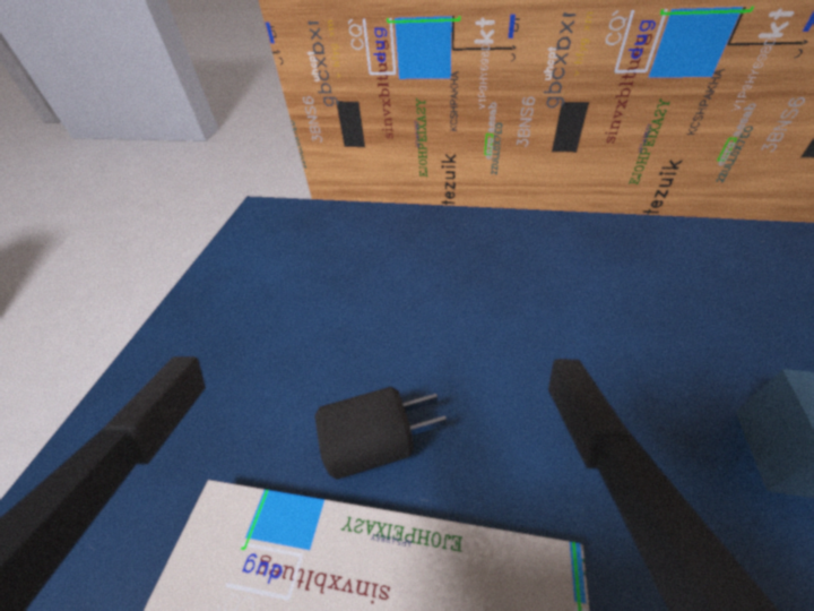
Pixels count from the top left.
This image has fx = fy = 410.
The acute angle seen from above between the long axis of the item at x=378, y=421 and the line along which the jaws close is 17 degrees.
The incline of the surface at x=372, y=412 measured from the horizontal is 0 degrees.
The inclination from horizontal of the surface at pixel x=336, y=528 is 0 degrees.
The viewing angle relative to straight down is 43 degrees.
